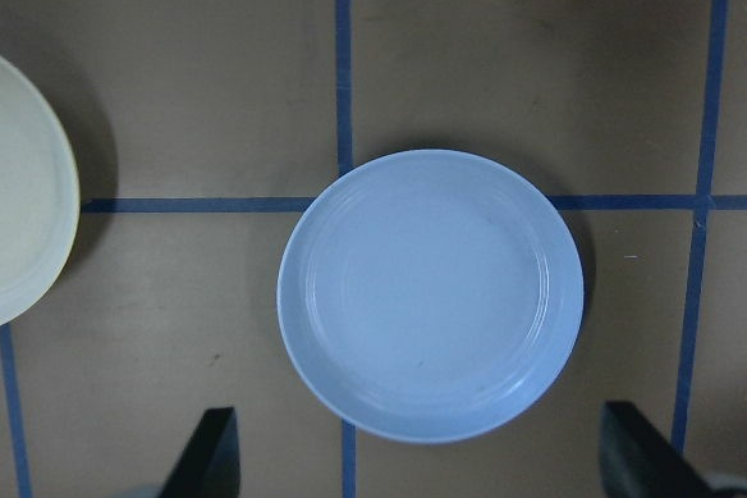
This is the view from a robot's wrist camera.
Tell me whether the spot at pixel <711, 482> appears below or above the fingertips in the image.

below

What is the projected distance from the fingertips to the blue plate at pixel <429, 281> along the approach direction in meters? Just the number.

0.247

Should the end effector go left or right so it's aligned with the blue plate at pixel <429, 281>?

right

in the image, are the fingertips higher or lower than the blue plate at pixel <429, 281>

lower

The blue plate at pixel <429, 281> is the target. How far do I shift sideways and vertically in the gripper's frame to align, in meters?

right: 0.027, down: 0.023

